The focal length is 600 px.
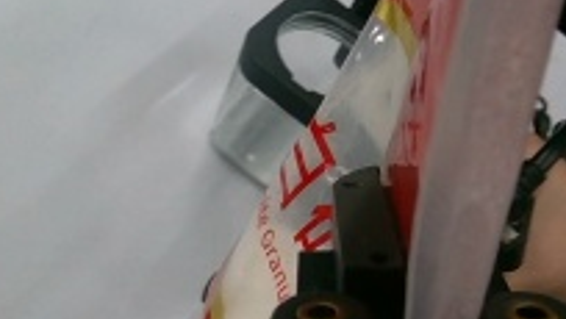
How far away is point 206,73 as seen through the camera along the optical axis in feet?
1.24

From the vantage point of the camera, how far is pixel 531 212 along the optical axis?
22.4cm

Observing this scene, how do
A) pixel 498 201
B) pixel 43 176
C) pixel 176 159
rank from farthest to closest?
pixel 176 159 → pixel 43 176 → pixel 498 201

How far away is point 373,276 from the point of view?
0.08 meters

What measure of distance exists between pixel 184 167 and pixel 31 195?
78 millimetres

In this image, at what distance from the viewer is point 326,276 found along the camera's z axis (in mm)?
96

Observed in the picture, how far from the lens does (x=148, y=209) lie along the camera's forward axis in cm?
31.7

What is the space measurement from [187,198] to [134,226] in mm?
33

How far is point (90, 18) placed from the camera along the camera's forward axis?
370 millimetres

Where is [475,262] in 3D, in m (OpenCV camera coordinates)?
(0.022, 0.012, 0.066)

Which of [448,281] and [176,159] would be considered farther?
[176,159]

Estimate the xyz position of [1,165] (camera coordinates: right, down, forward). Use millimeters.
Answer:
(-138, 3, 305)

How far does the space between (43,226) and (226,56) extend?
0.514 ft

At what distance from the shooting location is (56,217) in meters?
0.30

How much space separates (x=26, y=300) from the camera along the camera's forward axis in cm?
27.4

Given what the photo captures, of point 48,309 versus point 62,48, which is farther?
point 62,48

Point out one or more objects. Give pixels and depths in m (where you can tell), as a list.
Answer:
- container (273, 87): 0.286 m
- pouch (461, 128)

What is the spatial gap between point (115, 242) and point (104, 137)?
0.06 metres
